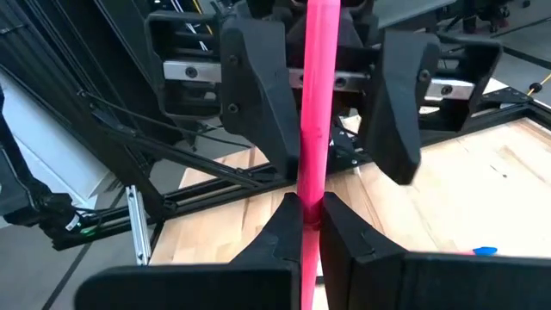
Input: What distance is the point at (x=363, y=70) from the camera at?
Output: Approximately 6.0 in
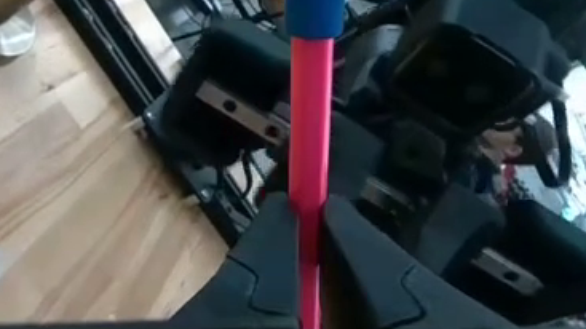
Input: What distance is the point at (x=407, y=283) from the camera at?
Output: Approximately 2.7 in
